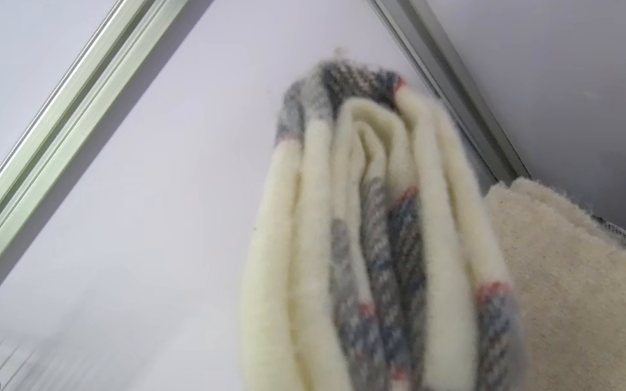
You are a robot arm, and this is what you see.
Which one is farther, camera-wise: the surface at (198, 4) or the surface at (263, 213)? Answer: The surface at (198, 4).
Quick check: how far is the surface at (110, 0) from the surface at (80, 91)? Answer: 6 cm.
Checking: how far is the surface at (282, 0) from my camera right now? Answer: 37 cm.
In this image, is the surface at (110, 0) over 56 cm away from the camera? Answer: Nope.
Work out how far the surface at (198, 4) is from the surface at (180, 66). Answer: 4 cm.
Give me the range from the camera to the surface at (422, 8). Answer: 37 cm.
